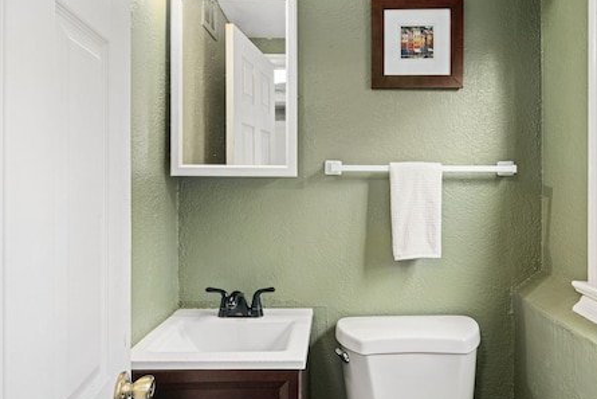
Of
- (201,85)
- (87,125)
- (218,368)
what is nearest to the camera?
(87,125)

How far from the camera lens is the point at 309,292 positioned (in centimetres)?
213

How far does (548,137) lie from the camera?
6.56 ft

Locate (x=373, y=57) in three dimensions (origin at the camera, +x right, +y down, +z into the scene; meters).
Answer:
(0.28, -0.53, 2.08)

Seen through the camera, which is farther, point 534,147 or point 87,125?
point 534,147

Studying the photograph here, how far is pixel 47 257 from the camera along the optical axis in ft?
2.25

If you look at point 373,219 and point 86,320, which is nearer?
point 86,320

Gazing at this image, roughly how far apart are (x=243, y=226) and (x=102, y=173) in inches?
50.3

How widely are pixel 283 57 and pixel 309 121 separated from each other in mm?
256

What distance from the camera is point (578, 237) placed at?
1762 mm

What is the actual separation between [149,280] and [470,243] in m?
1.15

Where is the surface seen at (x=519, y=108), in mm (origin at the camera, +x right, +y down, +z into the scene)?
(830, -342, 2061)

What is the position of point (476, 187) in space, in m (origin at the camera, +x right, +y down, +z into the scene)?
(0.67, -0.05, 2.08)

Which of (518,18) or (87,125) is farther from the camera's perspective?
(518,18)

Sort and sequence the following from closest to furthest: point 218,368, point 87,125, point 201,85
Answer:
point 87,125
point 218,368
point 201,85

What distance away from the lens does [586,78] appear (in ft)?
5.49

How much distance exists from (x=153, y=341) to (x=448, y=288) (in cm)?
106

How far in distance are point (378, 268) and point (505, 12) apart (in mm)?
1062

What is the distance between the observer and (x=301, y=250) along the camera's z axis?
6.96 feet

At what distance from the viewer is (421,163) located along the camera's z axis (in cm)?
203

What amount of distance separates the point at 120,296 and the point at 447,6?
1.63 m

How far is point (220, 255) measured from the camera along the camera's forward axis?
84.2 inches

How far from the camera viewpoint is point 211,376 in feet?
5.18
